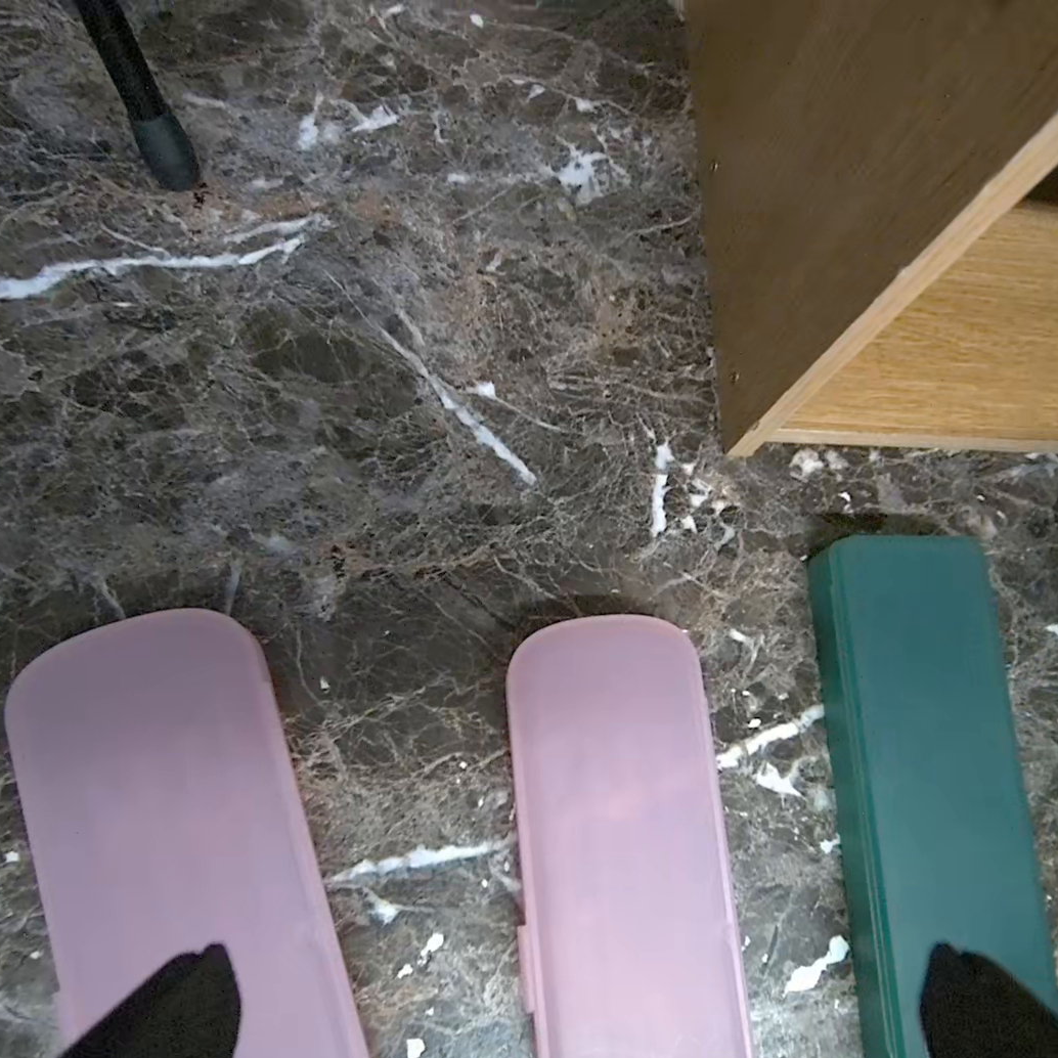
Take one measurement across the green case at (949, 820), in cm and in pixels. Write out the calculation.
Real size ≈ 7.2 cm
Edge pixels: (841, 834), (1028, 811)
Size in the image = √((1028 - 841)² + (834 - 811)²) = 188 px
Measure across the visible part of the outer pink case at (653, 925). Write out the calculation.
Real size ≈ 7.5 cm
Edge pixels: (521, 941), (734, 916)
Size in the image = √((734 - 521)² + (941 - 916)²) = 214 px
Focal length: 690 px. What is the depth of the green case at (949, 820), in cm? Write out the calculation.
Distance = focal length · real size / size in the image = 690 · 7.2 / 188 = 26.4 cm
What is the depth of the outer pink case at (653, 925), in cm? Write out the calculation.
Distance = focal length · real size / size in the image = 690 · 7.5 / 214 = 24.2 cm
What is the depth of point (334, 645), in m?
0.253
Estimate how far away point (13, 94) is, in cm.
27.0
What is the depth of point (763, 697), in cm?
28.2
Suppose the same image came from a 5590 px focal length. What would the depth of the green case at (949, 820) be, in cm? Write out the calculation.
Distance = focal length · real size / size in the image = 5590 · 7.2 / 188 = 214.1 cm
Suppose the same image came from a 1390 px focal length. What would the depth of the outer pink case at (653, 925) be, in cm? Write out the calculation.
Distance = focal length · real size / size in the image = 1390 · 7.5 / 214 = 48.7 cm
